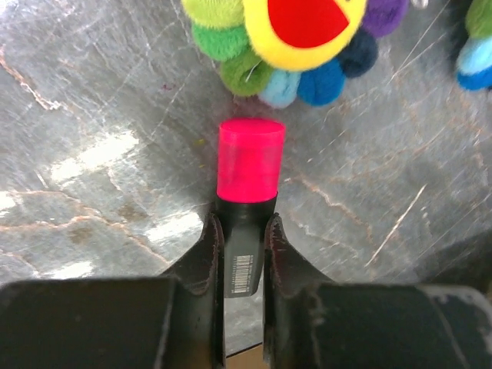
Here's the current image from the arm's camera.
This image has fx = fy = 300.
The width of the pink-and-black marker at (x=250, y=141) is 0.025 meters.
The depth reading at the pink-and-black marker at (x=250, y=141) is 0.110 meters.
